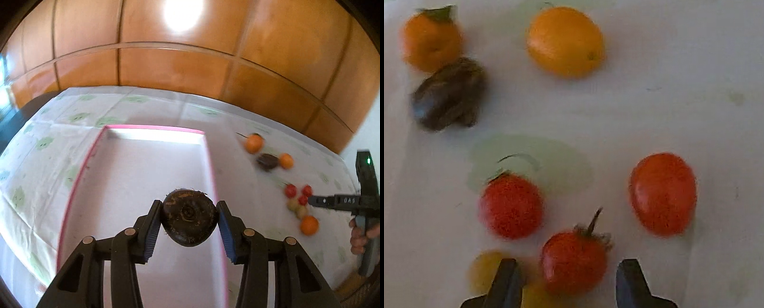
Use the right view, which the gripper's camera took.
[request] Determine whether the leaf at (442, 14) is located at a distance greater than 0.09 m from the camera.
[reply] yes
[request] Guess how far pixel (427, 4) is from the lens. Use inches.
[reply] 10.3 in
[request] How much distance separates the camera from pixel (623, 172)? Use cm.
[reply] 15.4 cm
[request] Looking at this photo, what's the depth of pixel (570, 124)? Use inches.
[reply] 6.8 in
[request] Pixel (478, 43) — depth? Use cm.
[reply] 21.9 cm
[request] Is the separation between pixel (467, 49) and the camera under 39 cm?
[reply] yes
